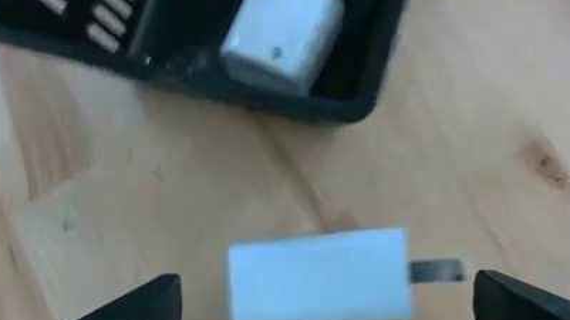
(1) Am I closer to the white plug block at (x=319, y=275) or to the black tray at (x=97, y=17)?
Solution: The white plug block.
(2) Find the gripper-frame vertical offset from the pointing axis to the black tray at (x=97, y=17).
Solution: Up 0.064 m.
